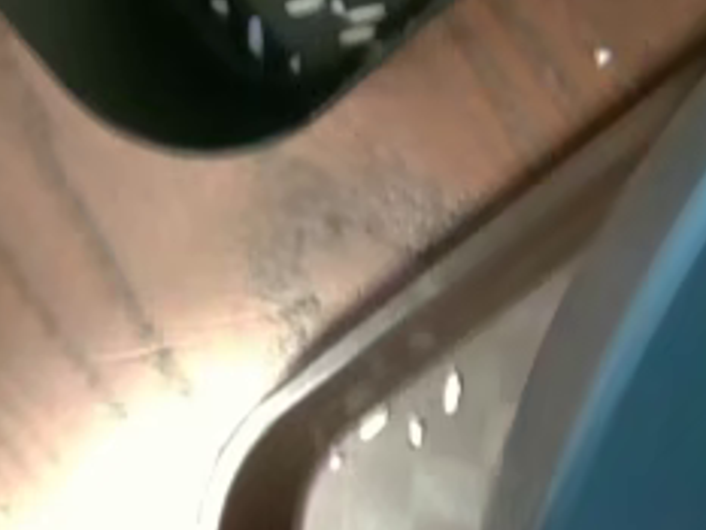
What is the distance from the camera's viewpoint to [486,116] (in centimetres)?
16.4

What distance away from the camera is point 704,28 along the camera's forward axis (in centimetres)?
15.5

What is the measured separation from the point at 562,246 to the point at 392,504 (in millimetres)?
58

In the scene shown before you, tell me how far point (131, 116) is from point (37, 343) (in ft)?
0.169

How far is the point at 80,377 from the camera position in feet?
0.626

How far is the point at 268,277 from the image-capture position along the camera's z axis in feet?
0.585

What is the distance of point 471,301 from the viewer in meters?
0.169

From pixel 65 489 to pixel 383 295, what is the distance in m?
0.076

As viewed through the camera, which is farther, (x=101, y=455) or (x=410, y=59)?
(x=101, y=455)

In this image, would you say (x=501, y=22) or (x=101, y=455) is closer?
(x=501, y=22)

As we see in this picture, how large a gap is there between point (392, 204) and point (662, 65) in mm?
50

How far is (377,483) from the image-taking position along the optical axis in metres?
0.181

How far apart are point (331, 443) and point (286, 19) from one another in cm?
7.5

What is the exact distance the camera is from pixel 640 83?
15.8 cm

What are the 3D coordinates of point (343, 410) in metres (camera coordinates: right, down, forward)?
(-0.001, 0.026, 0.177)

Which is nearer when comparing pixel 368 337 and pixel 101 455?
pixel 368 337

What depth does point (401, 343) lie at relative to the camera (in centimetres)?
17.2

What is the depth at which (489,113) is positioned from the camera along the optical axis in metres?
0.164

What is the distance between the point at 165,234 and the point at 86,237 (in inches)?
0.60

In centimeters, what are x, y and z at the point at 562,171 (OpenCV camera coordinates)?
(3.5, -1.5, 16.3)

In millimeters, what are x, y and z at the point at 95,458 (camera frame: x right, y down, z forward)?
(-49, 38, 193)
